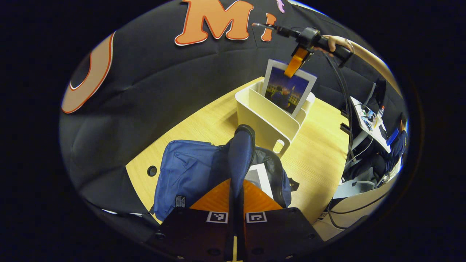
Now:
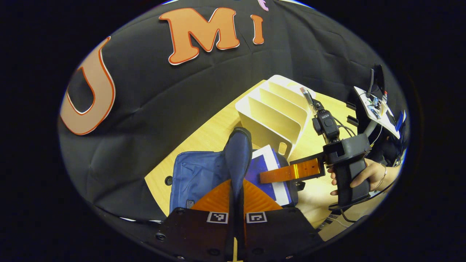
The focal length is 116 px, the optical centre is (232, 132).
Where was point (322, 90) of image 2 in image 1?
[318, 95]
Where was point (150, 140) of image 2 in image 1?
[137, 124]
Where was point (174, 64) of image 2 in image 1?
[179, 45]
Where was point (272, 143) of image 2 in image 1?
[267, 138]
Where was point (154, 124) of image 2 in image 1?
[143, 106]
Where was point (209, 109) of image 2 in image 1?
[203, 97]
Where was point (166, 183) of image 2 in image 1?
[149, 174]
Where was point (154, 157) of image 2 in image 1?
[138, 144]
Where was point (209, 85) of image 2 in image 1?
[209, 72]
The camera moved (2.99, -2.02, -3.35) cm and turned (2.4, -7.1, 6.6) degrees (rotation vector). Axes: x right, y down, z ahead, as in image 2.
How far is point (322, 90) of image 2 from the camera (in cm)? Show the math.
Same point in image 1: (318, 95)
Lens distortion: too large to triangulate
Depth ≈ 103.0 cm
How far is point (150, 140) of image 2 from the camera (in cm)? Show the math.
Same point in image 1: (137, 124)
Lens distortion: too large to triangulate
Depth ≈ 43.8 cm
